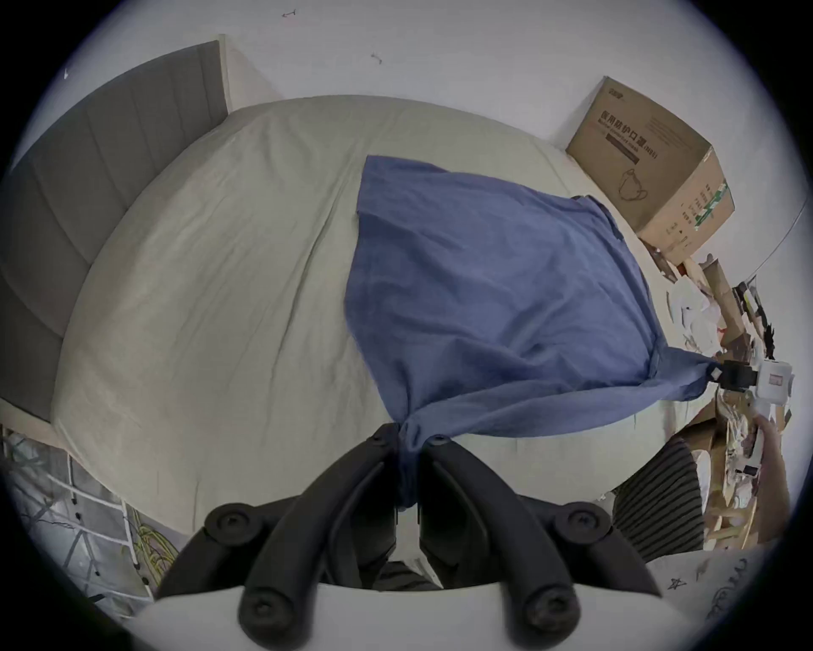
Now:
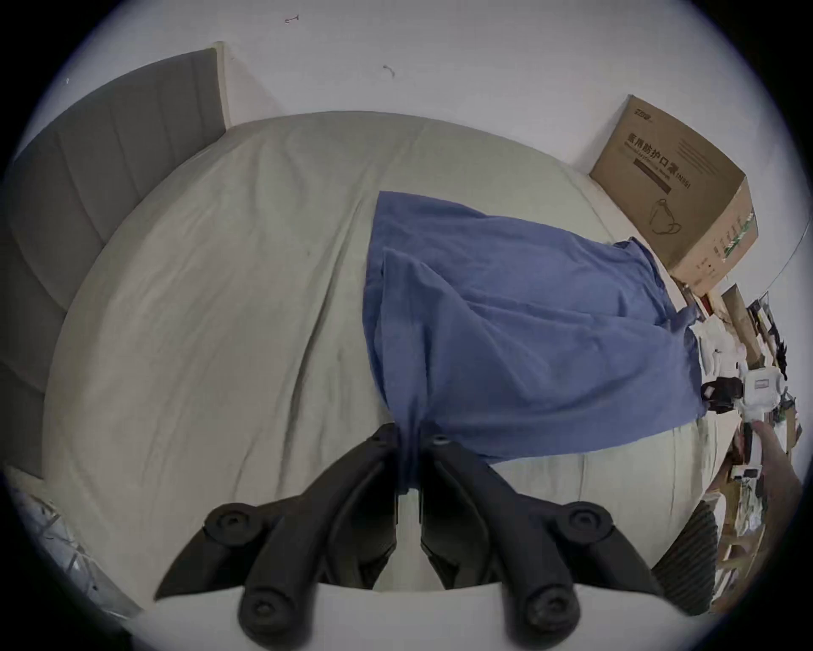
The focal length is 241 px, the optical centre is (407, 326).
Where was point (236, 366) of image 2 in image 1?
[265, 255]
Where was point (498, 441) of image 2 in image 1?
[446, 299]
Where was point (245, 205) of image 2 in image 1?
[263, 165]
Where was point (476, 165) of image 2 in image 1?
[449, 137]
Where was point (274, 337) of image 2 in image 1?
[293, 237]
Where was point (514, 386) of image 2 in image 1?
[457, 264]
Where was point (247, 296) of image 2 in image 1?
[273, 217]
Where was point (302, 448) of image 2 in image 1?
[309, 296]
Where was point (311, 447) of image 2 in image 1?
[315, 295]
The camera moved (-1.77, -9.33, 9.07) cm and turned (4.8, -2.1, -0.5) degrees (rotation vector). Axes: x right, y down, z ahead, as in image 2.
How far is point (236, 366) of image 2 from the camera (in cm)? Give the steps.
Match in image 1: (265, 255)
Lens distortion: too large to triangulate
Depth by eye ≈ 15.7 cm
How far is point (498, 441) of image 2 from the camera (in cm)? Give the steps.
Match in image 1: (446, 299)
Lens distortion: too large to triangulate
Depth by eye ≈ 15.9 cm
